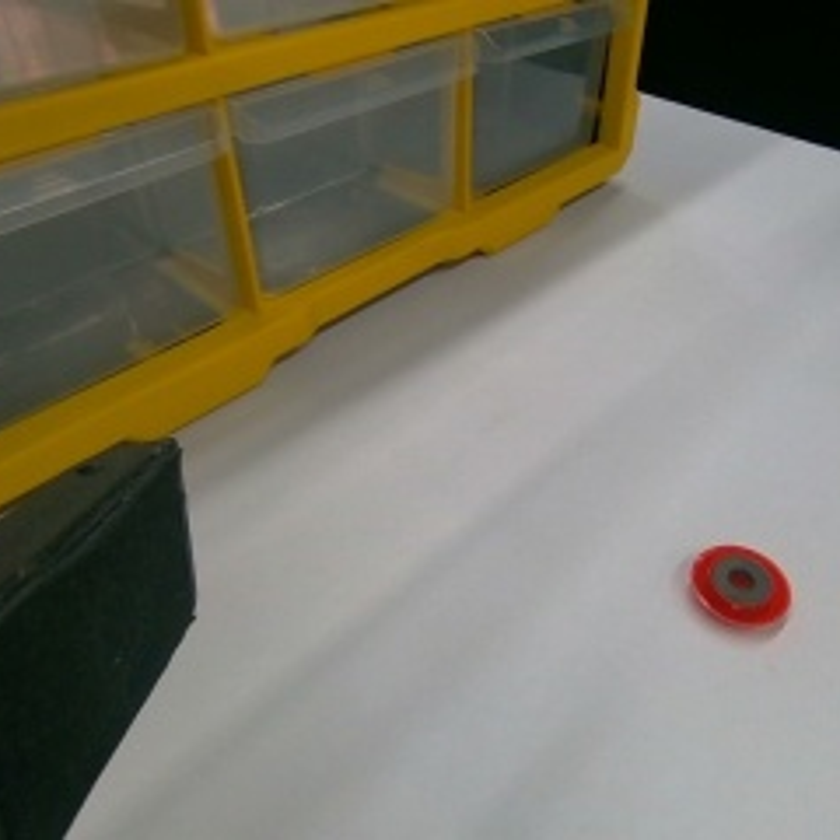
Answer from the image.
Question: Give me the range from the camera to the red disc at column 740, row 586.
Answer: roughly 228 millimetres

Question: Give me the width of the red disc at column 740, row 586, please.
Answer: roughly 28 millimetres

